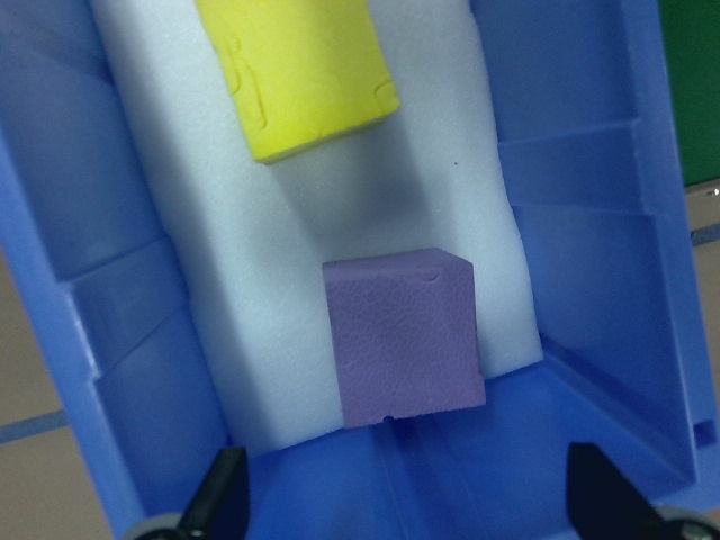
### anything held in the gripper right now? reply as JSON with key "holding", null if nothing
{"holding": null}

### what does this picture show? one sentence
A wrist-camera view into a blue plastic bin lined with a white sheet, with a yellow block and a purple block inside.

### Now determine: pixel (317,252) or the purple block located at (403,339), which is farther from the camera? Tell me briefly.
Pixel (317,252) is deeper.

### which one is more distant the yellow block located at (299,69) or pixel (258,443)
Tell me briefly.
pixel (258,443)

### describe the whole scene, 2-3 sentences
A blue plastic bin fills most of the view, with a white foam-like sheet lying in the bottom. A yellow block and a purple block sit on the sheet, the yellow one cut off by the top edge of the image. Two dark gripper fingertips show at the bottom edge, and there's a green surface outside the bin at top right.

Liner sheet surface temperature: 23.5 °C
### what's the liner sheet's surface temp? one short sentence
The liner sheet's surface temperature is 23.5 °C.

